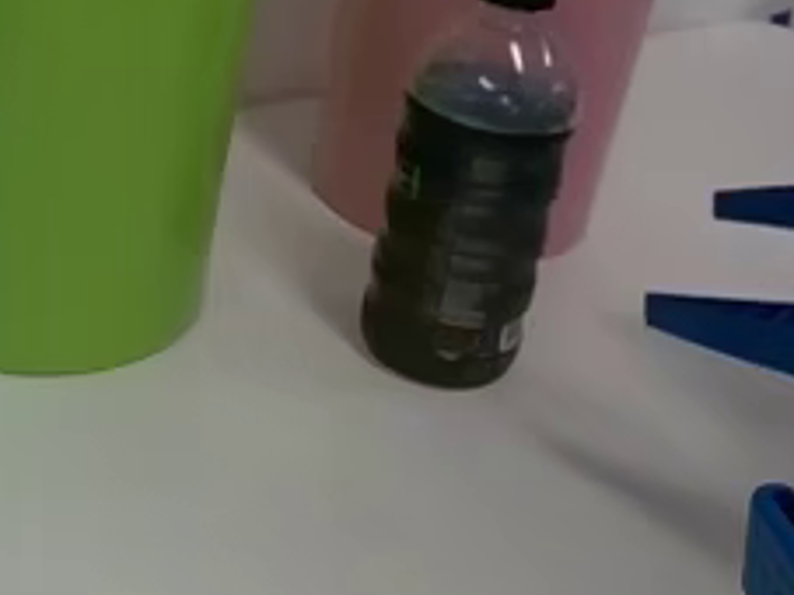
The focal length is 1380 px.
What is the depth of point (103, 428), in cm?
48.7
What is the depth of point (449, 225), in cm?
50.8
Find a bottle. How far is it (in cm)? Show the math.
Pixel: (470, 166)
Edges: (398, 141), (561, 181)
Size in pixels = sqrt((561 - 398)^2 + (181 - 141)^2) = 168 px
Real size ≈ 6.1 cm
Depth = focal length * real size / size in pixels = 1380 * 6.1 / 168 = 50.1 cm
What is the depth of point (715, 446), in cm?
52.6
